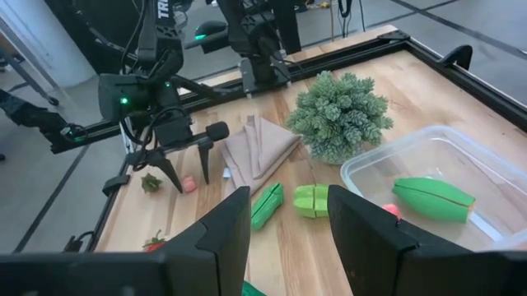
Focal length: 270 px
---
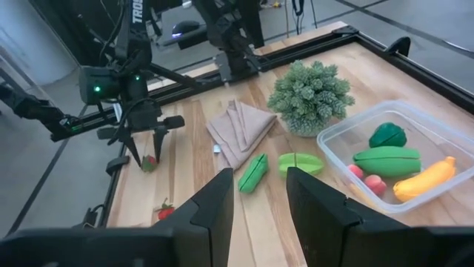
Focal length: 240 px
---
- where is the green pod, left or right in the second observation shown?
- Right
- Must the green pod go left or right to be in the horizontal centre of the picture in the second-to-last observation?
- Left
